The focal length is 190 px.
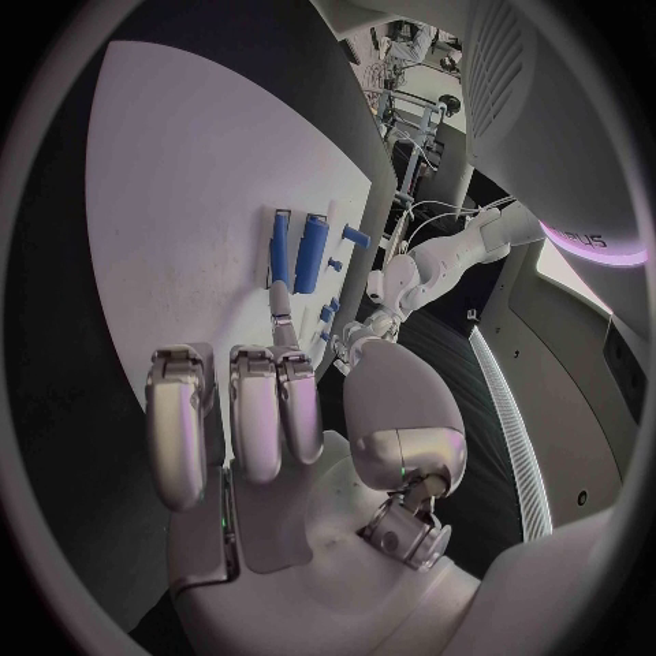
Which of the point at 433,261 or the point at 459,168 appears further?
the point at 459,168

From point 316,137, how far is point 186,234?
0.137m

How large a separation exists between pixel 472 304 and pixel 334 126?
3.164 m

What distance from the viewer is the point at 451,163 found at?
0.957 meters

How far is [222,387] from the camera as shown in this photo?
15.7 cm

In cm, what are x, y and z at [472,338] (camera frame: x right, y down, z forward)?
(230.0, 13.4, 229.3)

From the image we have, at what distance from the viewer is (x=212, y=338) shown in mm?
128

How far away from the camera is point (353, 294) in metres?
0.543

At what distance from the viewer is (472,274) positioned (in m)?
2.219

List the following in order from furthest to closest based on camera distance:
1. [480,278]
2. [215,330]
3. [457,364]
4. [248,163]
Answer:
[480,278] > [457,364] > [215,330] > [248,163]

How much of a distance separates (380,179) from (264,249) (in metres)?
0.373

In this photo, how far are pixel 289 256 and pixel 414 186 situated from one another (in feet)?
5.157

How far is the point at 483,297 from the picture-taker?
2222 mm

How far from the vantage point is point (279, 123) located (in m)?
0.100

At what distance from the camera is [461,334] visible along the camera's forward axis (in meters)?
2.389

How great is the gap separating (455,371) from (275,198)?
216.6 cm

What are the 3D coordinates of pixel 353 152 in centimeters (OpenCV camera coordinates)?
(4.2, -19.7, 21.2)

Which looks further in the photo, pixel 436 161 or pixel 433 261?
pixel 436 161

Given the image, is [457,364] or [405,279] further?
[457,364]

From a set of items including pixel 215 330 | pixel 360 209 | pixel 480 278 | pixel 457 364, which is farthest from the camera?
pixel 480 278

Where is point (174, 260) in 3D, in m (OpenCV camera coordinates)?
(-0.082, -0.030, 0.079)

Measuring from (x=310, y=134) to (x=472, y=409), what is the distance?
196.3 centimetres

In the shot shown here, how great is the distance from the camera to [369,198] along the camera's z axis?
35.1 cm
